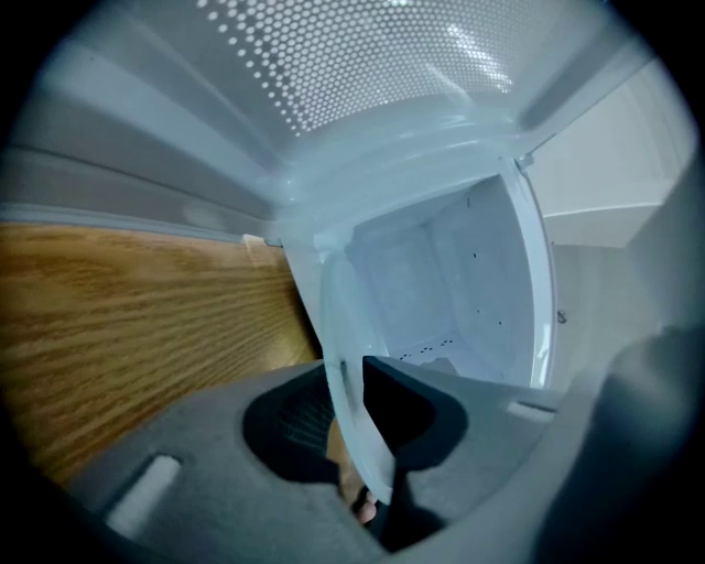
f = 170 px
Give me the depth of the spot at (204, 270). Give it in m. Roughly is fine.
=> Looks like 0.07m.
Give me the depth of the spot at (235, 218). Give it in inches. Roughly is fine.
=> Close to 3in.
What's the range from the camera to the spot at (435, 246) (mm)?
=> It's roughly 333mm from the lens.
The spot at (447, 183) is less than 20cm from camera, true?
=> Yes
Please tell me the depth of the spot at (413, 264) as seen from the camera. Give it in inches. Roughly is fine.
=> The depth is 14in.
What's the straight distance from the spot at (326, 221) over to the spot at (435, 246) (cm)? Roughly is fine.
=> Best guess: 29cm.
